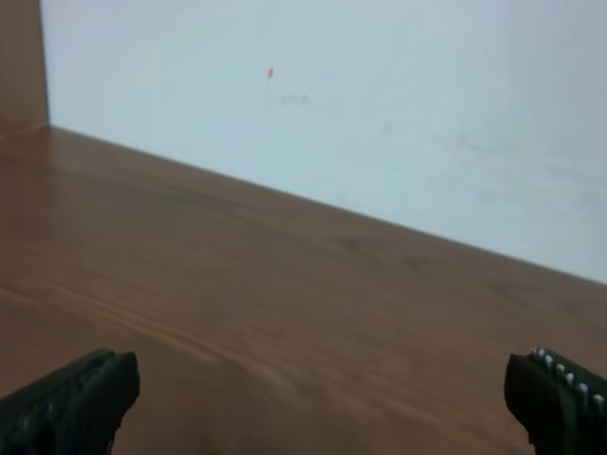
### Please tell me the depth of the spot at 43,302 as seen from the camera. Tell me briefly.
The spot at 43,302 sits 35.0 cm from the camera.

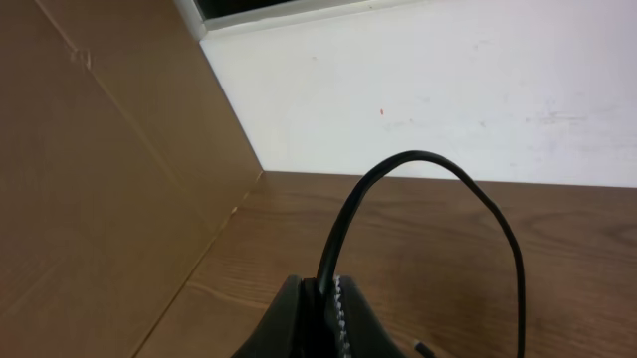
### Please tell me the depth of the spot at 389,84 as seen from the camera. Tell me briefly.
The spot at 389,84 sits 58.1 cm from the camera.

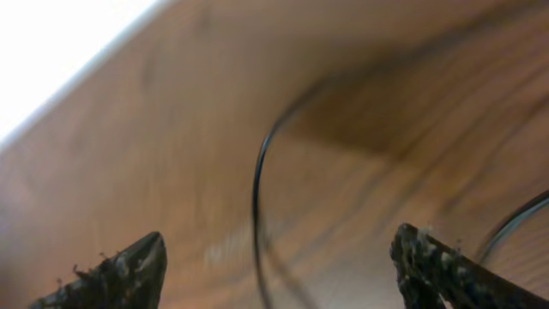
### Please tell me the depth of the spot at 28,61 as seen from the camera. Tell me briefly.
The spot at 28,61 sits 36.3 cm from the camera.

